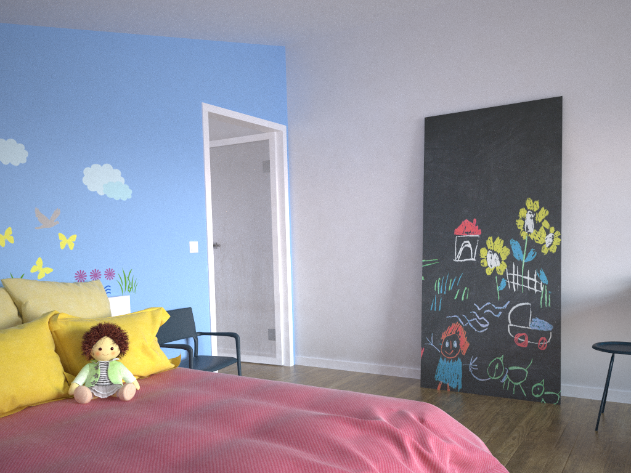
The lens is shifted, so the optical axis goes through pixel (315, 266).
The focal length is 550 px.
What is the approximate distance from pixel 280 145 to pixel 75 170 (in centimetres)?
205

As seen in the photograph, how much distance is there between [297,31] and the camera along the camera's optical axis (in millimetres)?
4214

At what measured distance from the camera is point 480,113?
3886 mm

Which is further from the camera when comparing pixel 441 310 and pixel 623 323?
pixel 441 310

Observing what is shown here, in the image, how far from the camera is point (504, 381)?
371 centimetres

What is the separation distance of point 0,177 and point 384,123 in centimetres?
274

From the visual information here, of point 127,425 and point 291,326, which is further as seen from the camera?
point 291,326

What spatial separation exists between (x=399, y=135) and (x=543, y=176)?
3.77ft

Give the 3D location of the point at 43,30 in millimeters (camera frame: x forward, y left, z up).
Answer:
(2938, 1465, 1272)

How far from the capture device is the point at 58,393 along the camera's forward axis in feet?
7.36

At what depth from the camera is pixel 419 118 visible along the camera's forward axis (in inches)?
164

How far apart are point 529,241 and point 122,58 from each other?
9.43ft

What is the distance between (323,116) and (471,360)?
2333 mm

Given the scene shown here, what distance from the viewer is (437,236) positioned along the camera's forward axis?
4.02m

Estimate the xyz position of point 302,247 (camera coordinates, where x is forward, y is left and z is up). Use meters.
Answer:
(4.82, 0.12, 0.17)

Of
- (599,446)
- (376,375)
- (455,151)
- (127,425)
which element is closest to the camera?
(127,425)

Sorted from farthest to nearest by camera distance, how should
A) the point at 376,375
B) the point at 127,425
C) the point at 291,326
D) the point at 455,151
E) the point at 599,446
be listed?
the point at 291,326 > the point at 376,375 > the point at 455,151 > the point at 599,446 > the point at 127,425

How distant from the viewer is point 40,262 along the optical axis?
2.93 metres

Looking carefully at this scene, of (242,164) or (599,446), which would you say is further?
(242,164)

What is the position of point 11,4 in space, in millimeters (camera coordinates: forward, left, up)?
(2491, 1388, 1196)

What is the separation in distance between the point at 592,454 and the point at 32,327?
2.68m

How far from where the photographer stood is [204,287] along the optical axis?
396 centimetres

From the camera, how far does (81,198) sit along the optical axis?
313 cm
